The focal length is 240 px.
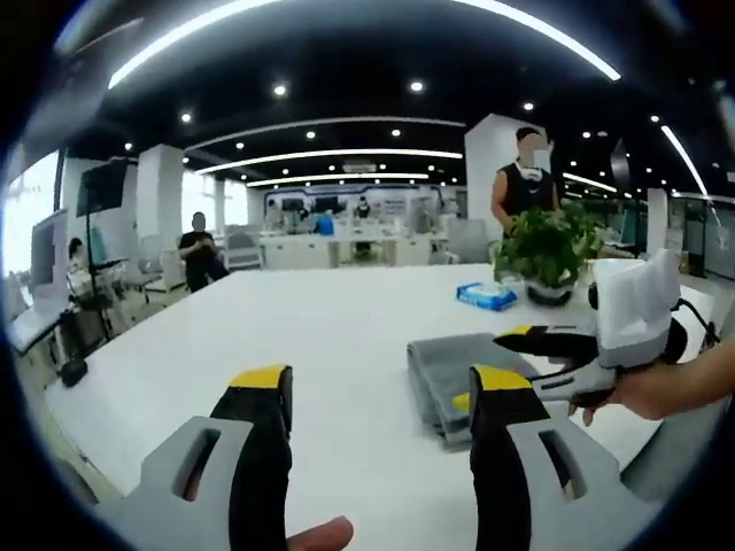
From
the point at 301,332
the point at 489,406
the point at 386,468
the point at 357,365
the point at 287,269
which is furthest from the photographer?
the point at 287,269

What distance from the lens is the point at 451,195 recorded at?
16.794 feet

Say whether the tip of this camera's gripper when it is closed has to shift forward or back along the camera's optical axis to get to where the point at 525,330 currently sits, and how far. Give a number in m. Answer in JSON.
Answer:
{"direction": "forward", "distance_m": 0.077}

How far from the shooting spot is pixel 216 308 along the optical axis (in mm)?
664

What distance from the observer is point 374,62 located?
6.962 feet

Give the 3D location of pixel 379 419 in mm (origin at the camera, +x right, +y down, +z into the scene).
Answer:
(2, 199, 272)

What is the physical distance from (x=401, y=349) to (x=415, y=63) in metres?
3.105

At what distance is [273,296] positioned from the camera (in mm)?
807

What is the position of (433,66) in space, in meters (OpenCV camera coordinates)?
(0.674, -2.431, 2.150)

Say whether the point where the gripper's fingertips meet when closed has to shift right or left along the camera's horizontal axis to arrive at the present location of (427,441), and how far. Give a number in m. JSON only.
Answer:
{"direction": "right", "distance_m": 0.061}

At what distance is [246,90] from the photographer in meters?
2.190

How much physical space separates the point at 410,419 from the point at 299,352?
266 mm

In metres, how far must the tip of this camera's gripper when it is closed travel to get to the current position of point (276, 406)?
0.064

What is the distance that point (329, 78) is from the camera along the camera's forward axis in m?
2.354

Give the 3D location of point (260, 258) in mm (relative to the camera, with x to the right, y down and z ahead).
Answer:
(-1411, -92, 2683)

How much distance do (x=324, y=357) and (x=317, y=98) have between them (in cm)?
352.3

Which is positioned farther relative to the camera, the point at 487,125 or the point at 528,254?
the point at 487,125

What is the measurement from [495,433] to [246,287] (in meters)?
1.057

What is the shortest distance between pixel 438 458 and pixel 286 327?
0.470 m

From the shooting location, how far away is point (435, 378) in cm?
30.3

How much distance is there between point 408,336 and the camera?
1.715 ft

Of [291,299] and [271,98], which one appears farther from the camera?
[271,98]

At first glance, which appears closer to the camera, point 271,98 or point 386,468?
point 386,468

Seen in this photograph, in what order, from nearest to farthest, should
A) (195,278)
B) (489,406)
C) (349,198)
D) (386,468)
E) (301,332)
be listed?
(489,406), (386,468), (301,332), (195,278), (349,198)

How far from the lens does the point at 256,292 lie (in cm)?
85.8

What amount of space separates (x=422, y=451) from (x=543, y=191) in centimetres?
176.2

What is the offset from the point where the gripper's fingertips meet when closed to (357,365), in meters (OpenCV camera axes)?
(-0.033, 0.126, 0.284)
